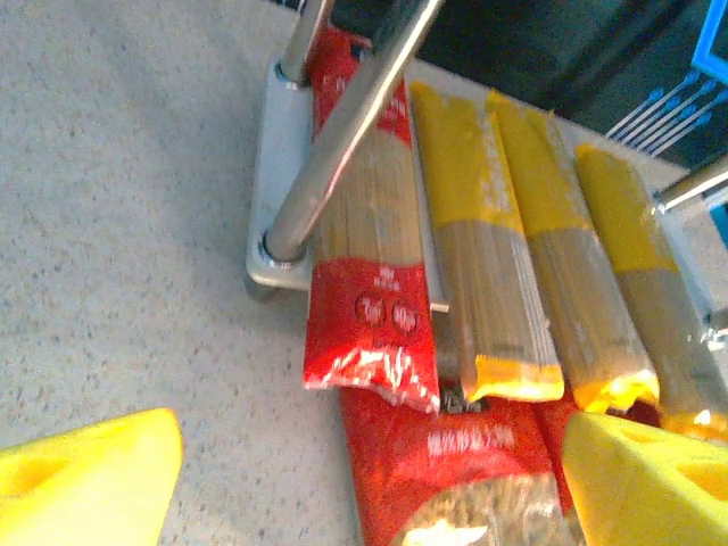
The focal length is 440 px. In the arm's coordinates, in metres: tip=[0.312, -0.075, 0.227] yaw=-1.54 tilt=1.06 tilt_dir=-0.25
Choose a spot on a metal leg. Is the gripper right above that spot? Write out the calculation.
Metal leg: pixel (370, 88)
Spot straight below the gripper: (210, 490)
Gap right in the picture ≈ 0.004 m
Gap up in the picture ≈ 0.123 m
Picture right, in the arm's axes = (cos(yaw), sin(yaw)) = (cos(-1.54), sin(-1.54)) = (0.031, -1.000)
Picture up, in the arm's axes = (-sin(yaw), cos(yaw)) = (1.000, 0.031)
Move = gap right × picture right + gap up × picture up = 0.004 × (0.031, -1.000) + 0.123 × (1.000, 0.031) = (0.123, 0.000) m
New position = tip + move = (0.312, -0.075) + (0.123, 0.000) = (0.435, -0.075) m
Distance to move = √(0.123² + 0.000²) = 0.123 m
Lined up (within 0.02 m)? 0.123 ≥ 0.02, so no
